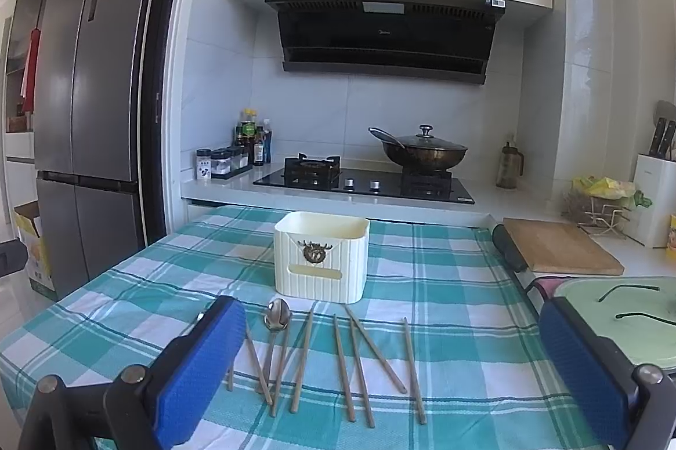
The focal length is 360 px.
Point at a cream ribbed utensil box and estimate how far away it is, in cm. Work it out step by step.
Location: (321, 252)
Edges: (274, 252), (367, 261)
Apparent size = √((367 - 274)² + (261 - 252)²) = 93 px
True size ≈ 16.3 cm
Distance from the camera = focal length × true size / apparent size = 360 × 16.3 / 93 = 63.1 cm
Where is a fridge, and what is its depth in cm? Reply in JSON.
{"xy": [98, 105], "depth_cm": 98.6}
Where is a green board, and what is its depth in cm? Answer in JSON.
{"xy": [646, 341], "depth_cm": 36.7}
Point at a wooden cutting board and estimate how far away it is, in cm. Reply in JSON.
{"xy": [549, 247], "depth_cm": 72.7}
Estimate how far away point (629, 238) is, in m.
0.876
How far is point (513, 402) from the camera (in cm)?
37.9
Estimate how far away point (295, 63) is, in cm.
145.9
